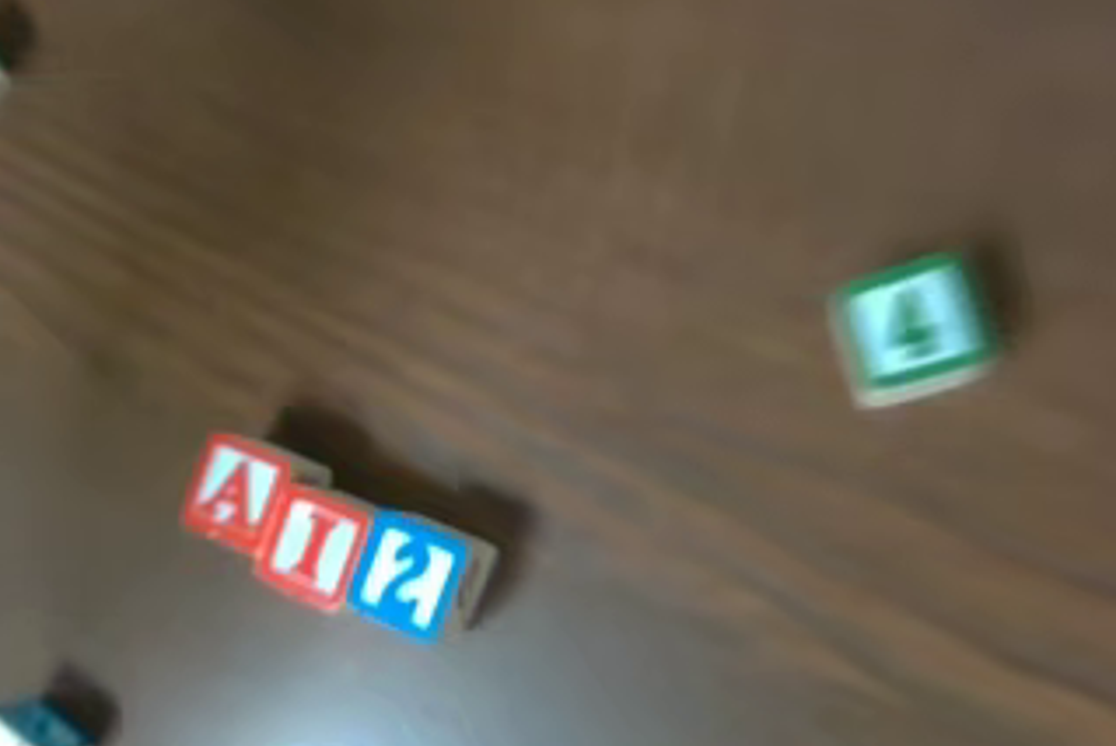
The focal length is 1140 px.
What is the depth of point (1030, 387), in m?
0.303
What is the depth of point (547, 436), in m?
0.345
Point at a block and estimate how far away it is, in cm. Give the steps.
Location: (914, 334)
Endpoints: (843, 354), (986, 306)
Span in pixels = sqrt((986 - 843)^2 + (354 - 306)^2) = 151 px
Physical span ≈ 3.6 cm
Distance = focal length * physical span / span in pixels = 1140 * 3.6 / 151 = 27.2 cm
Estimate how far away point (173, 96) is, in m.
0.399
